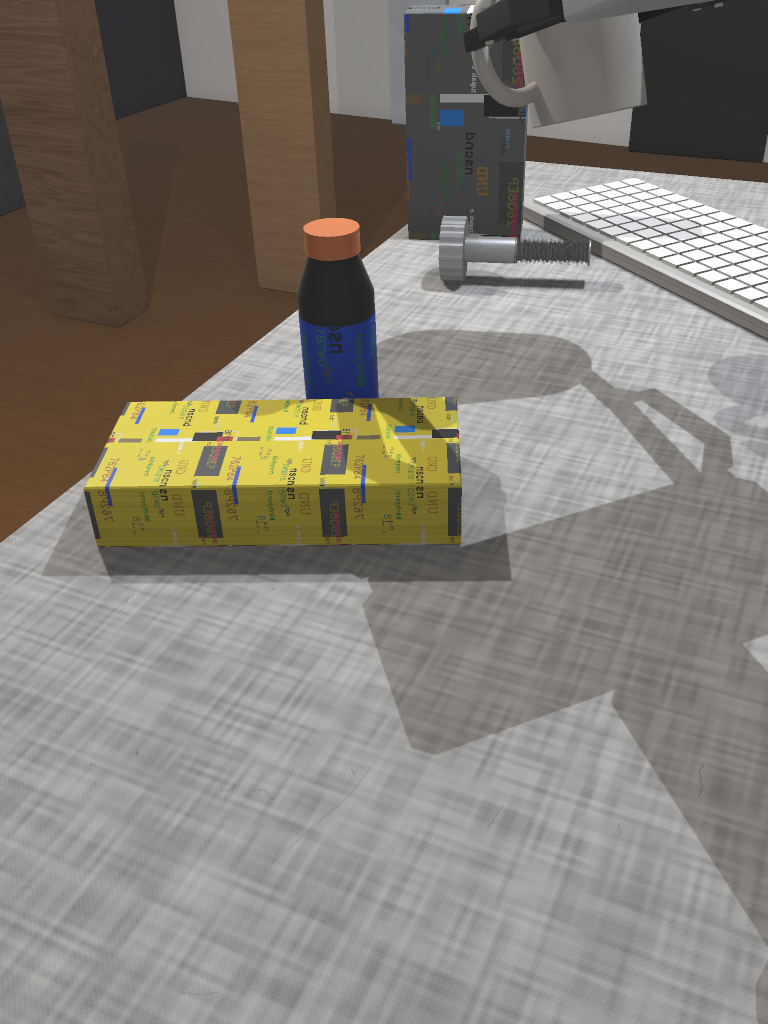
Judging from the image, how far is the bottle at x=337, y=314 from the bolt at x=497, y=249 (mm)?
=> 256 mm
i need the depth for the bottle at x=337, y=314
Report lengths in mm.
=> 543 mm
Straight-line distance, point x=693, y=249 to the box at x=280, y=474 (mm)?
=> 442 mm
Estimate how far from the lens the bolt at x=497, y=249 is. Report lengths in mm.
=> 755 mm
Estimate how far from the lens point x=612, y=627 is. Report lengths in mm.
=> 445 mm
